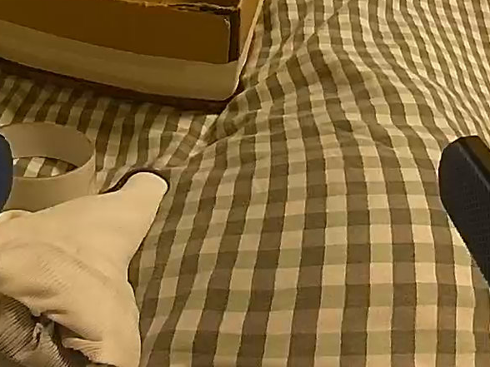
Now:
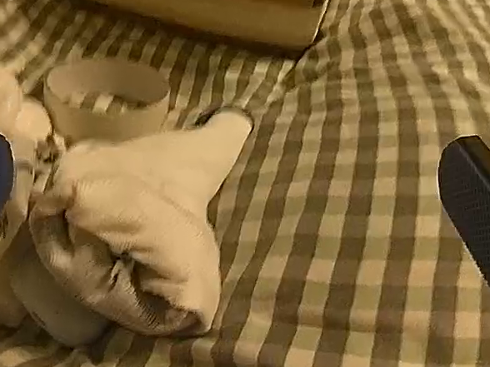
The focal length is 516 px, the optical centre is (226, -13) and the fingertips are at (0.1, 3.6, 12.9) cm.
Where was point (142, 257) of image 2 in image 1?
[58, 318]
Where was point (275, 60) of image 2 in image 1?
[197, 114]
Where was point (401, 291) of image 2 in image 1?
[310, 339]
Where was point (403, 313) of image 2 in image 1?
[313, 359]
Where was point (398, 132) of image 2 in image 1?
[307, 184]
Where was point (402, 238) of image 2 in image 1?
[310, 287]
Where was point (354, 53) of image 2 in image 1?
[271, 104]
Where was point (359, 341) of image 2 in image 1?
out of view
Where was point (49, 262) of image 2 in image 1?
out of view
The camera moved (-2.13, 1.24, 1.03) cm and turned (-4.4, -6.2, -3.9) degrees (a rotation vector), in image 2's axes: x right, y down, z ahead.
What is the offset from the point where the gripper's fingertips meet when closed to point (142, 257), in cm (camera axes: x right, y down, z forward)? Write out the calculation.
In image 1: (58, 318)
Lens distortion: too large to triangulate
Depth: about 14.3 cm
Right of the camera: about -2.6 cm
Down from the camera: about 8.4 cm
From the fingertips = (right, down, depth) - fingertips = (-2.6, 8.4, 14.3) - (0.1, 3.6, 12.9) = (-2.7, 4.8, 1.4) cm
Between the fingers? no
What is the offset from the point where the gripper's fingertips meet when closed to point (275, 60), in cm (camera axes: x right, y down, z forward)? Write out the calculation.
In image 1: (197, 114)
Lens distortion: small
Corrected for the turn = (197, 114) rotated by (4.4, 6.2, 3.9) degrees = (246, 72)
Parallax in x = 246 - 275 = -29 px
Pixels from centre = 246 - 226 = 20 px
Depth = (focal length * move right - pixels from centre * move ahead) / parallax = (516 * (-2.13) - 20 * 1.03) / (-29) = (-1099.08 - 20.6) / (-29) = -1119.68 / (-29) = 38.6 cm
Right of the camera = (x - centre x) * depth / focal length = (275 - 226) * 38.6 / 516 = 3.7 cm
Down from the camera = (y - centre y) * depth / focal length = (60 - (-13)) * 38.6 / 516 = 5.5 cm
From the fingertips = (right, down, depth) - fingertips = (3.7, 5.5, 38.6) - (0.1, 3.6, 12.9) = (3.6, 1.9, 25.7) cm
Between the fingers? no
